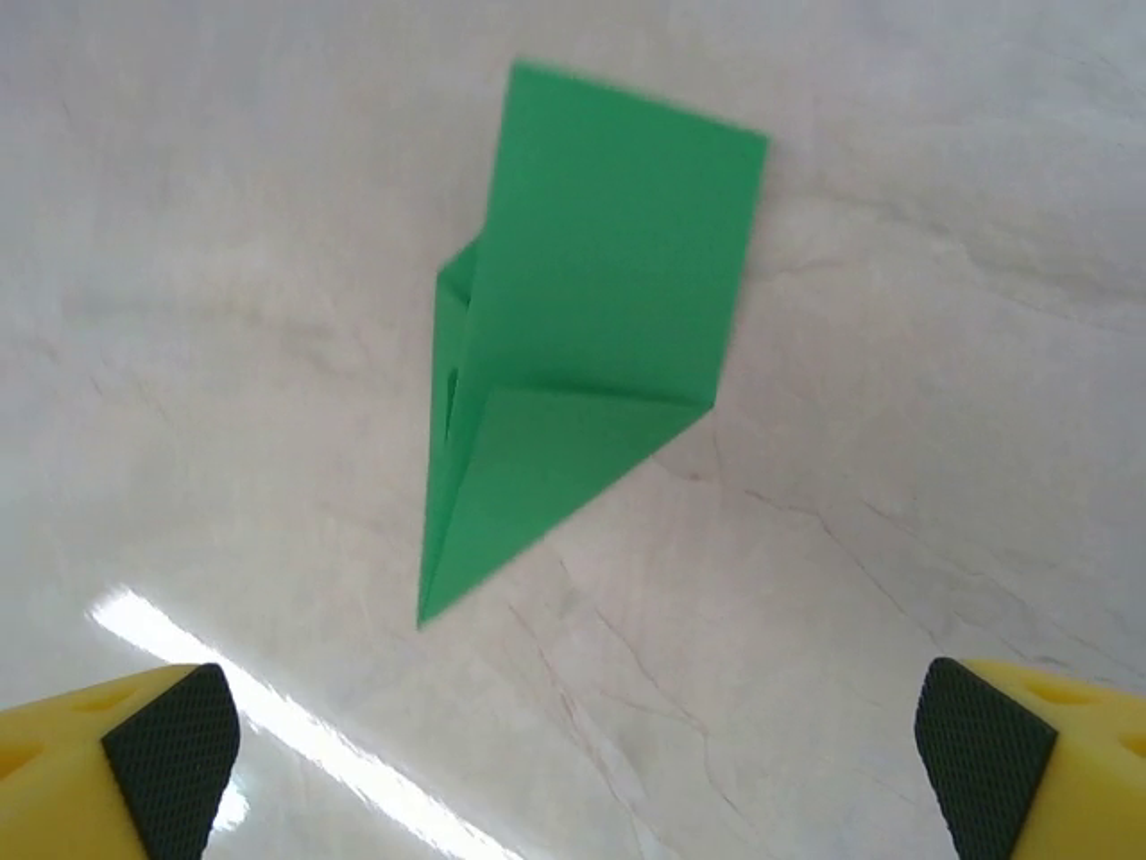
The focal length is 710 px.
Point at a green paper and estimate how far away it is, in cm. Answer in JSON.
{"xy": [622, 375], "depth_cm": 25.5}
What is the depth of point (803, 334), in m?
0.265
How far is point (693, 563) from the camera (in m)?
0.253
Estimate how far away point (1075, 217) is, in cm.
27.1
